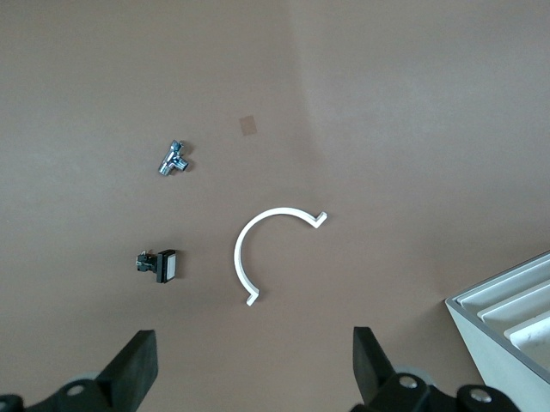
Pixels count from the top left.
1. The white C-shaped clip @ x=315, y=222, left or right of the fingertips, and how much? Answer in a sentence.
Centering the tool tip on the white C-shaped clip @ x=315, y=222 calls for a sideways translation of 71 millimetres right.
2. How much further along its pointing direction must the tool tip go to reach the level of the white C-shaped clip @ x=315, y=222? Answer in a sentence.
The white C-shaped clip @ x=315, y=222 lies ahead of the gripper tips, along the gripper axis, by 379 millimetres.
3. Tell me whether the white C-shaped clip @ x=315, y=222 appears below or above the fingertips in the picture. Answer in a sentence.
In the picture, the white C-shaped clip @ x=315, y=222 is above the fingertips.
